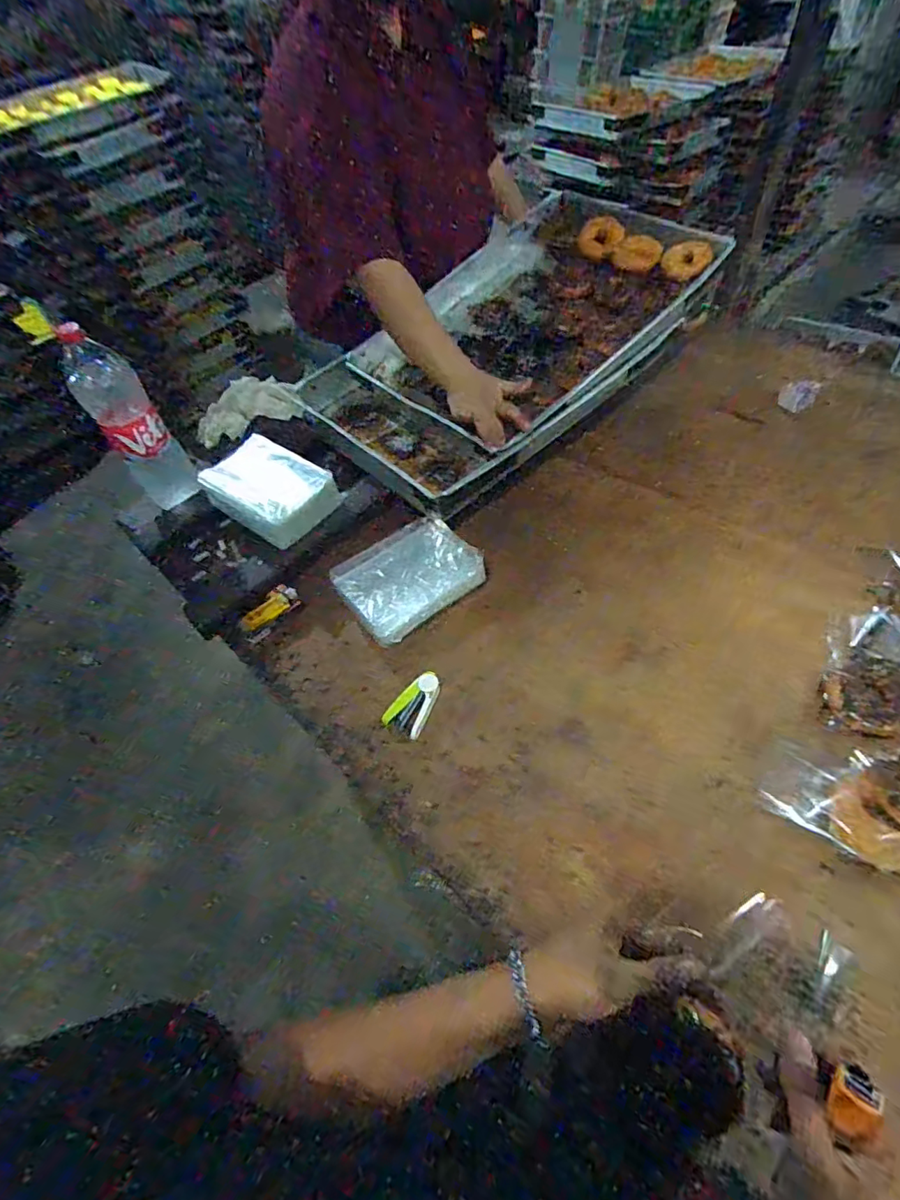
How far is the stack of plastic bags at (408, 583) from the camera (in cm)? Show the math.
Opposite edges: (357, 621), (468, 543)
True size ≈ 19.7 cm
Size in the image = √((468 − 357)² + (621 − 543)²) = 136 px
Focal length ≈ 560 px
Distance = focal length × true size ÷ size in the image = 560 × 19.7 ÷ 136 = 81.1 cm
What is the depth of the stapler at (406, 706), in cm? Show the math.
Opposite edges: (431, 671), (398, 734)
True size ≈ 9.1 cm
Size in the image = √((431 − 398)² + (734 − 671)²) = 71 px
Distance = focal length × true size ÷ size in the image = 560 × 9.1 ÷ 71 = 71.8 cm
